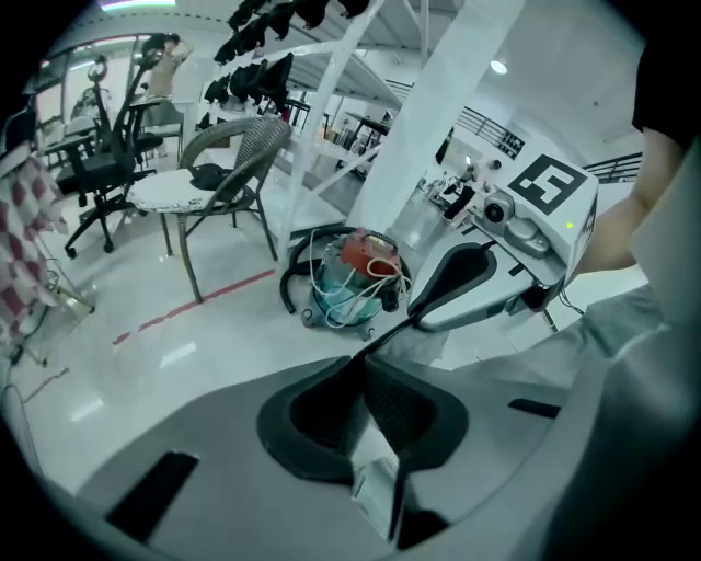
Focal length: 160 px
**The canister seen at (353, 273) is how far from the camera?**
0.536 meters.

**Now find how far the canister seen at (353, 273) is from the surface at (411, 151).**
0.693 meters.

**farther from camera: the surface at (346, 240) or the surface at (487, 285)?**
The surface at (346, 240).

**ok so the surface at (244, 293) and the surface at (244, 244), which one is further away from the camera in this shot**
The surface at (244, 244).

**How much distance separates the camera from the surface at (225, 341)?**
0.530 meters.

